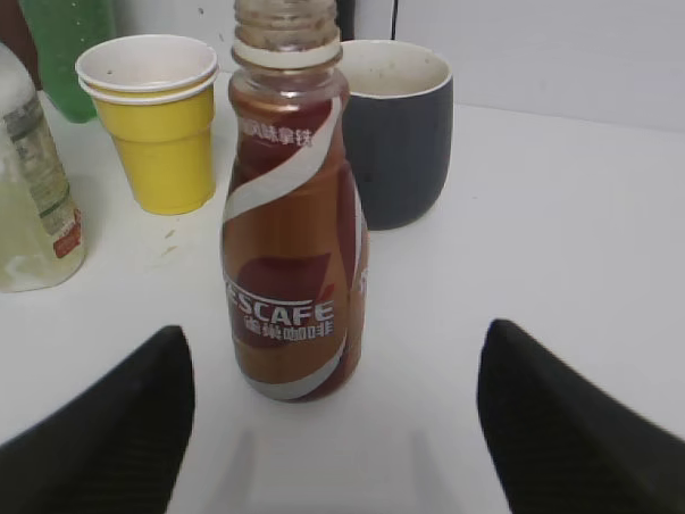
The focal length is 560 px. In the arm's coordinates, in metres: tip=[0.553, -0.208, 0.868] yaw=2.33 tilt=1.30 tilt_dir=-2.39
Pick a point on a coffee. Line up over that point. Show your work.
Coffee: pixel (292, 216)
Going straight down, the gripper lands: below the image
Offset right in the image ≈ -0.014 m
Offset up in the image ≈ 0.063 m
Image right, in the arm's axes = (cos(yaw), sin(yaw)) = (cos(2.33), sin(2.33)) = (-0.688, 0.725)
Image up, in the arm's axes = (-sin(yaw), cos(yaw)) = (-0.725, -0.688)
Move = offset right · image right + offset up · image up = -0.014 · (-0.688, 0.725) + 0.063 · (-0.725, -0.688) = (-0.036, -0.053) m
New position = tip + move = (0.553, -0.208) + (-0.036, -0.053) = (0.517, -0.261) m
Length of the move = √((-0.036)² + (-0.053)²) = 0.064 m
Lined up to begin with (within 0.02 m)? 0.064 ≥ 0.02, so no
